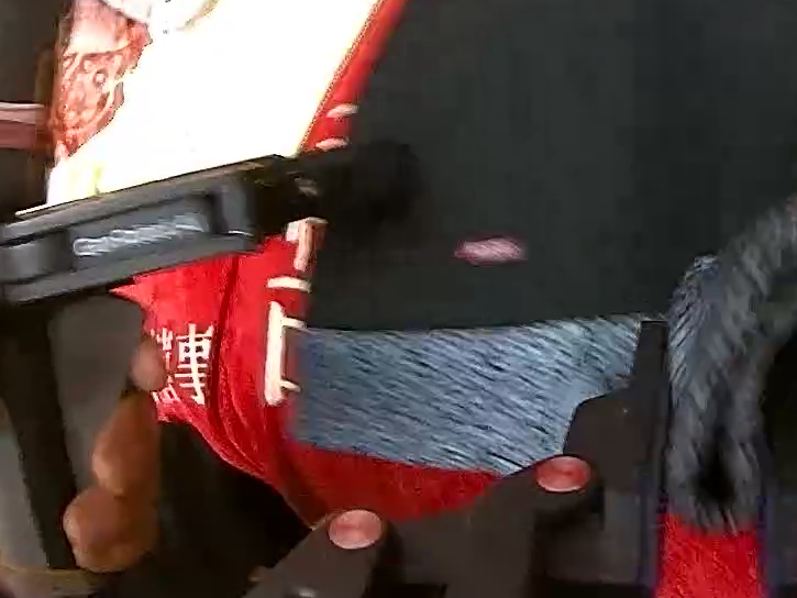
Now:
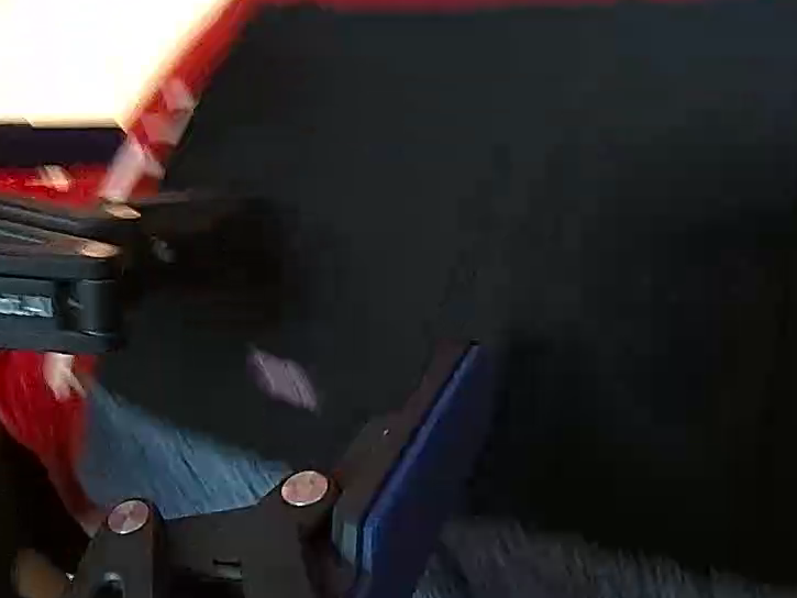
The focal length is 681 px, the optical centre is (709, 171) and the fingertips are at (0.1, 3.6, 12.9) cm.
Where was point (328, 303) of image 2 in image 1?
[503, 203]
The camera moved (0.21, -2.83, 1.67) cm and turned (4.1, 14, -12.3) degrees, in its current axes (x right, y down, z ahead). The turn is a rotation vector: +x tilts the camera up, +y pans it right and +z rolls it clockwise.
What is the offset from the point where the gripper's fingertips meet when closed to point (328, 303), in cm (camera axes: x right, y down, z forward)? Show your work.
Match in image 1: (503, 203)
Lens distortion: too large to triangulate
Depth ≈ 15.9 cm
Right of the camera ≈ -10.2 cm
Down from the camera ≈ 3.5 cm
Offset = (right, down, depth) - fingertips = (-10.2, 3.5, 15.9) - (0.1, 3.6, 12.9) = (-10.3, -0.1, 3.0) cm
If I closed now, would that point be between the fingertips? no
